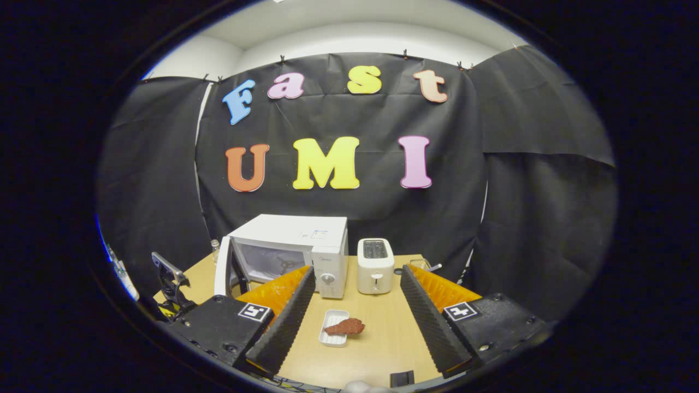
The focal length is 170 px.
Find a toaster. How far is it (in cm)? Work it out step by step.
Pixel: (374, 266)
Edges: (357, 266), (394, 266)
Size in pixels = 394 - 357 = 37 px
Physical size ≈ 11.7 cm
Depth = focal length * physical size / size in pixels = 170 * 11.7 / 37 = 53.8 cm
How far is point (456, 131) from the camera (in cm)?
77.4
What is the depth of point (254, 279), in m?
0.57
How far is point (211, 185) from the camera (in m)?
0.91
